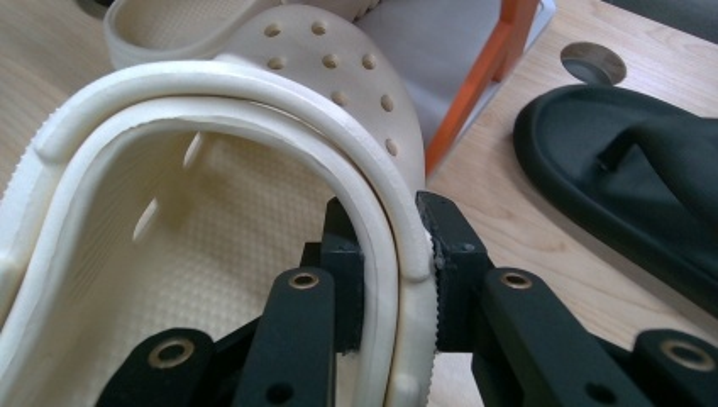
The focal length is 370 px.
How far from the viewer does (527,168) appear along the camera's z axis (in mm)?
219

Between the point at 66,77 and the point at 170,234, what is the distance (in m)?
0.203

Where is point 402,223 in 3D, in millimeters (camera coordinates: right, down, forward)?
(10, 4, 81)

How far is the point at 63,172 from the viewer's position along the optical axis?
0.079 m

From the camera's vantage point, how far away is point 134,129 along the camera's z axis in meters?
0.078

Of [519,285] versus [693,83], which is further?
[693,83]

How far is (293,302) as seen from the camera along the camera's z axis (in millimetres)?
65

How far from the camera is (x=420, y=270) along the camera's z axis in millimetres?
80

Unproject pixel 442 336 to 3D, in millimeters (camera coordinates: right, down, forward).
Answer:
(18, 29, 80)

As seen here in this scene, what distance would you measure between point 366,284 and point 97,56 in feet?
0.984

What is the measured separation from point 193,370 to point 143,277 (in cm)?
8.9

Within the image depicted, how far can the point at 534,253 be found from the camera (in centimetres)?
20.6

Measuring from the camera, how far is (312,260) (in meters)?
0.086

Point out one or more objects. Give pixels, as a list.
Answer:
- cream clog [212,211]

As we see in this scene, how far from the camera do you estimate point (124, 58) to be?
0.181 meters

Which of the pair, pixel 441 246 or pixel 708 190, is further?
pixel 708 190

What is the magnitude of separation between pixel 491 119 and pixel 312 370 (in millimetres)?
238

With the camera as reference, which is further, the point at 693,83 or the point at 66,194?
the point at 693,83
